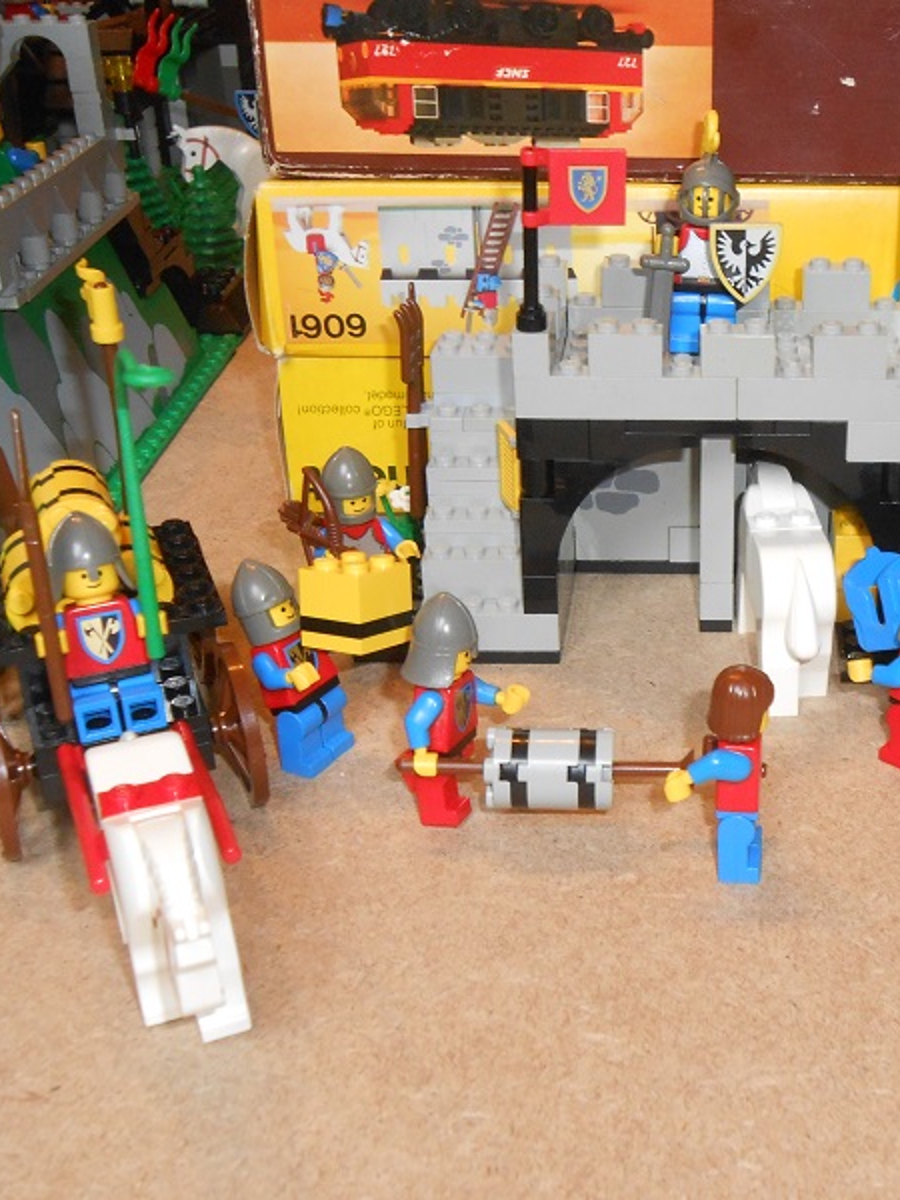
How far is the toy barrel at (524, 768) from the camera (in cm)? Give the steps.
Edge pixels: (397, 757), (680, 766)
Physical size ≈ 5.3 cm
Apparent size = √((680 − 397)² + (766 − 757)²) = 283 px
Focal length ≈ 1760 px
Distance from the camera = focal length × physical size / apparent size = 1760 × 5.3 / 283 = 33.0 cm
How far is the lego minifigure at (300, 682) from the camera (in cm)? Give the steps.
Edge pixels: (254, 559), (319, 775)
Physical size ≈ 4.7 cm
Apparent size = √((319 − 254)² + (775 − 559)²) = 226 px
Distance from the camera = focal length × physical size / apparent size = 1760 × 4.7 / 226 = 36.6 cm
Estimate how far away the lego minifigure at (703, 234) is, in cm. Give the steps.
Edge pixels: (712, 110), (672, 356)
Physical size ≈ 5.3 cm
Apparent size = √((712 − 672)² + (356 − 110)²) = 249 px
Distance from the camera = focal length × physical size / apparent size = 1760 × 5.3 / 249 = 37.5 cm
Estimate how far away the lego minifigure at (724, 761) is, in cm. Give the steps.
Edge pixels: (734, 665), (719, 881)
Physical size ≈ 4.1 cm
Apparent size = √((734 − 719)² + (881 − 665)²) = 217 px
Distance from the camera = focal length × physical size / apparent size = 1760 × 4.1 / 217 = 33.3 cm
